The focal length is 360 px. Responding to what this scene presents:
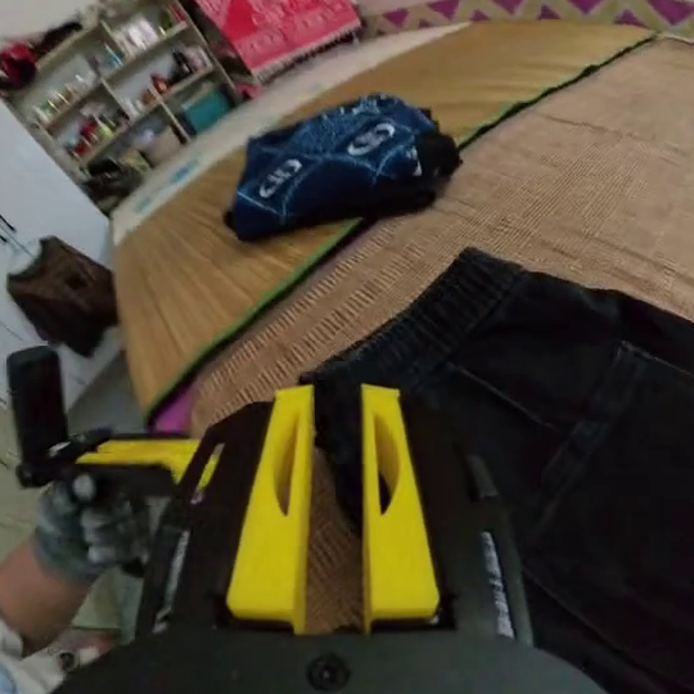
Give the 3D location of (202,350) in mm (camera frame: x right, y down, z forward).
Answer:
(-184, 1, 446)

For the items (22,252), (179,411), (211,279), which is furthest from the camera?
(22,252)

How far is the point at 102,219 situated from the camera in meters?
1.69

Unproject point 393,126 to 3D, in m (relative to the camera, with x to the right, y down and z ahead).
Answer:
(0.068, -0.321, 0.482)

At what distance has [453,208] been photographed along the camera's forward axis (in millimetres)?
436

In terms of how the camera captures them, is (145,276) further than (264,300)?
Yes

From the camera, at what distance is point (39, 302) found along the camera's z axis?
1.56 meters

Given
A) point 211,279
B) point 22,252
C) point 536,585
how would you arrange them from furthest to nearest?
point 22,252, point 211,279, point 536,585

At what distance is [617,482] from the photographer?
0.18 metres

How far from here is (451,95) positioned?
2.270 ft

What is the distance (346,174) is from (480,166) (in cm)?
19.1

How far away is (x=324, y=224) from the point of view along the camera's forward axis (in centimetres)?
51.0

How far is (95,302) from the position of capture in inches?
71.21

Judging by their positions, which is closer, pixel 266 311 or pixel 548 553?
pixel 548 553

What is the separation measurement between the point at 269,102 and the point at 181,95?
906mm

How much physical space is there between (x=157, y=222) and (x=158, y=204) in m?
0.23

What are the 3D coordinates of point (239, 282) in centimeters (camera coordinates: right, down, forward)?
(-15.4, -9.6, 51.4)

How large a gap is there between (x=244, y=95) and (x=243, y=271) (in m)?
2.18

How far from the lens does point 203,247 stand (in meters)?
0.66

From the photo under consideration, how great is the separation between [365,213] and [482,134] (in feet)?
0.87

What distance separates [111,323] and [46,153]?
105.1cm

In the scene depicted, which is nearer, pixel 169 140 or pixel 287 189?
pixel 287 189

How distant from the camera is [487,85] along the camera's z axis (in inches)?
26.61
